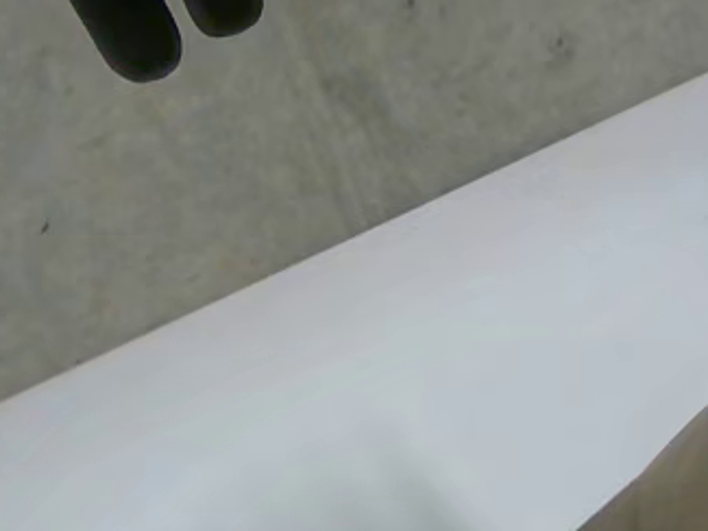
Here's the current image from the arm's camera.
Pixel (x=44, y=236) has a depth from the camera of 24.1 inches.
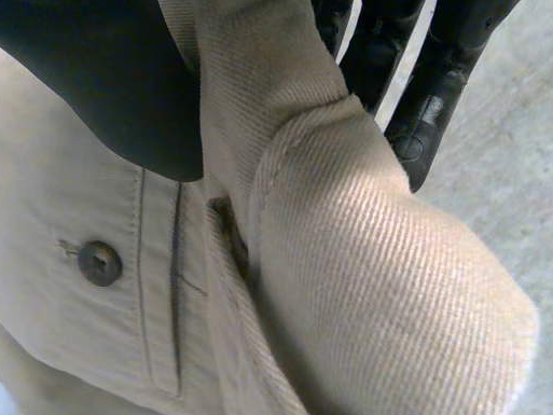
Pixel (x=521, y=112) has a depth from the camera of 23.7 inches.
